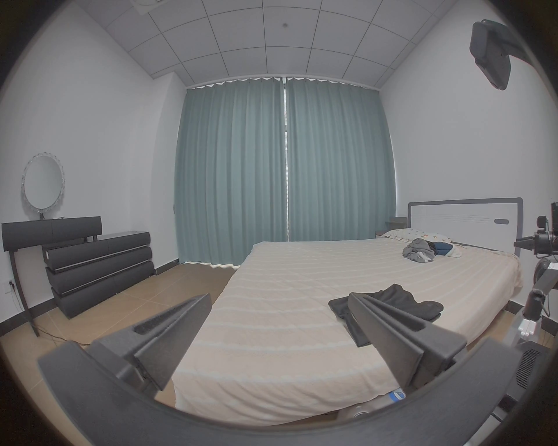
The spot at pixel (188, 235) appears at a camera distance of 2.0 m.
The distance between the lens and the spot at pixel (181, 298) is 1.1 m.
The distance separating the spot at pixel (188, 235) and the spot at pixel (298, 107) is roughly 2.4 m.
The distance from the camera to the spot at pixel (217, 166) minus the distance to the spot at pixel (266, 314) comes out to 1.5 m.
Of the spot at pixel (151, 282) and the spot at pixel (298, 107), nearest the camera position is the spot at pixel (151, 282).
The distance from the camera to the spot at pixel (293, 114) is 1.8 m.
In the real scene, the spot at pixel (151, 282) and the spot at pixel (293, 114) are separated by 2.8 m, point to point.
